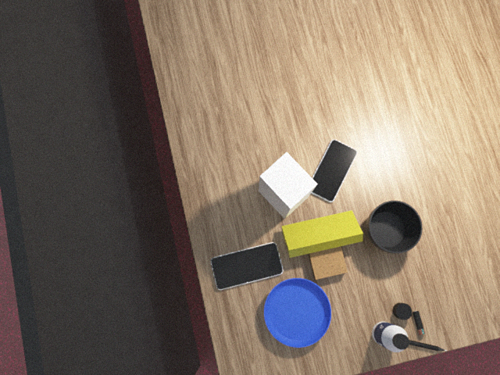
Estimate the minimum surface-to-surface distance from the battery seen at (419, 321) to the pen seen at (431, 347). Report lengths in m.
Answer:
Approximately 0.016 m.
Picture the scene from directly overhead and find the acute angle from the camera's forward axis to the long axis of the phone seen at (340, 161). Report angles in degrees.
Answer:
Approximately 30°.
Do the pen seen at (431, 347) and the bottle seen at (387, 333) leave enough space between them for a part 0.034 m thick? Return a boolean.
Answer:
False
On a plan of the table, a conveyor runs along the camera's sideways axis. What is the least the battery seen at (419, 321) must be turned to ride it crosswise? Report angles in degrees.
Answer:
Approximately 10°.
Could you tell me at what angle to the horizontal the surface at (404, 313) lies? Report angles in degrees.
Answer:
Approximately 0°.
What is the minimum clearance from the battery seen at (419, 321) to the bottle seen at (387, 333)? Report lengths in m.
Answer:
Approximately 0.048 m.
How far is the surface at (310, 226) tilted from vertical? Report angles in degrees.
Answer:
Approximately 53°.
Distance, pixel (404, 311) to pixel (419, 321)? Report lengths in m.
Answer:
Approximately 0.044 m.
